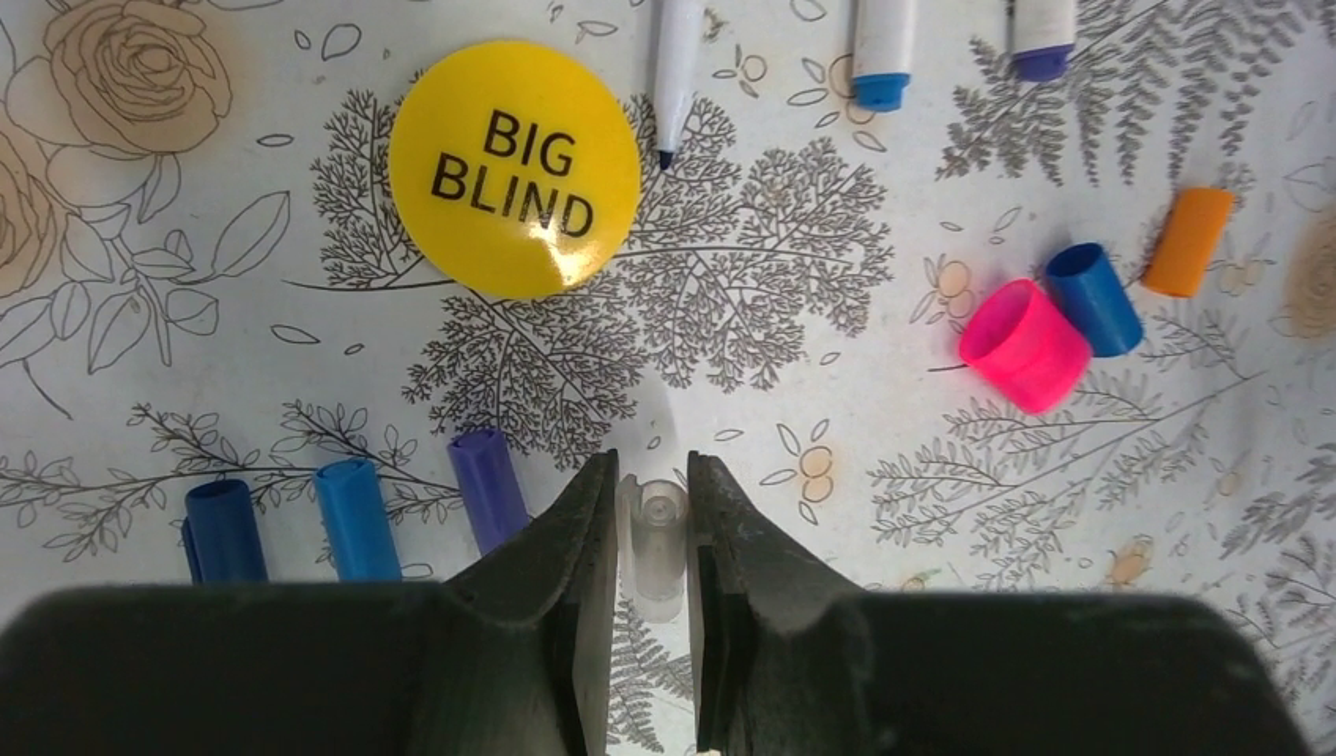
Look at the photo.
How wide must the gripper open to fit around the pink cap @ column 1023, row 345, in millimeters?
33
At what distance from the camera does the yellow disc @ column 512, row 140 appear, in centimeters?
13.4
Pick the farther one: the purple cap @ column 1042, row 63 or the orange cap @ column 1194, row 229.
orange cap
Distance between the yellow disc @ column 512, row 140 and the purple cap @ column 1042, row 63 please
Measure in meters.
0.129
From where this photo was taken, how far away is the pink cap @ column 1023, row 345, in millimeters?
175
